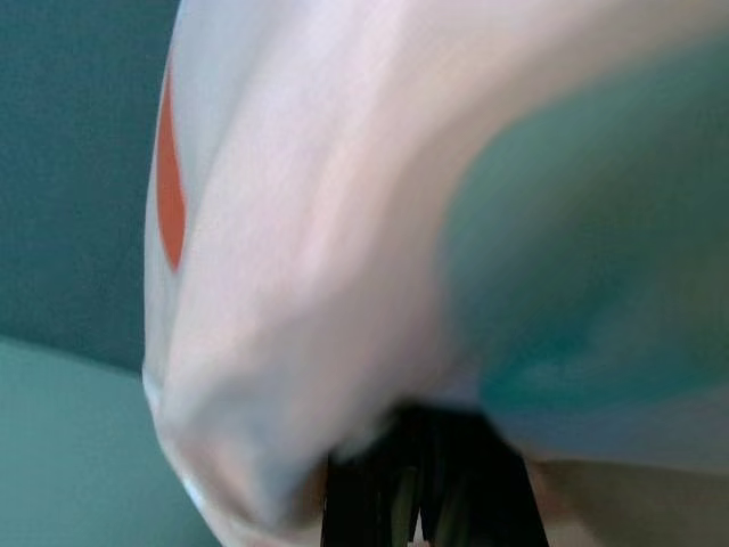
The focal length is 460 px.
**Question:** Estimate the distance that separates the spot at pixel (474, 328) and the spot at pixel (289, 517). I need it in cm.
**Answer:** 4.5 cm

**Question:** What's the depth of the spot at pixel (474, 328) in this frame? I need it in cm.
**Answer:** 6.2 cm

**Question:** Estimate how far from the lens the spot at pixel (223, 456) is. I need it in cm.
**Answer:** 7.3 cm

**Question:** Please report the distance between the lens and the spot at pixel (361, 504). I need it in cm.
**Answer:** 6.2 cm

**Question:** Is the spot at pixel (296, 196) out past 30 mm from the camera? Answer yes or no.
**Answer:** Yes

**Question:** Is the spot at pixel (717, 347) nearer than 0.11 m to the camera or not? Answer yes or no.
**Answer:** Yes

